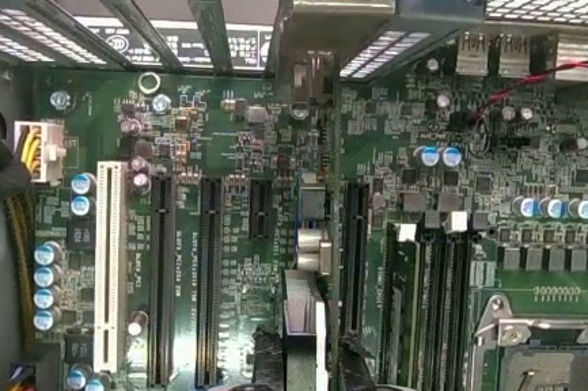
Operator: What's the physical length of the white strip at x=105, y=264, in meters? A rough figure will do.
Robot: Roughly 0.09 m
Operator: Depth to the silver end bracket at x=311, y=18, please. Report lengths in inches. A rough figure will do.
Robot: Roughly 5 in
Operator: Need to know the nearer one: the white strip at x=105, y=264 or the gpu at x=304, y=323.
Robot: The gpu
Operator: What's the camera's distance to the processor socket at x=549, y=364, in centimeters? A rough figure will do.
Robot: Roughly 24 cm
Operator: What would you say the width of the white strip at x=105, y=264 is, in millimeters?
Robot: Roughly 13 mm
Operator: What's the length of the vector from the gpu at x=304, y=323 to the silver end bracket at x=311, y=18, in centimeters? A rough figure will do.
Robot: Roughly 8 cm
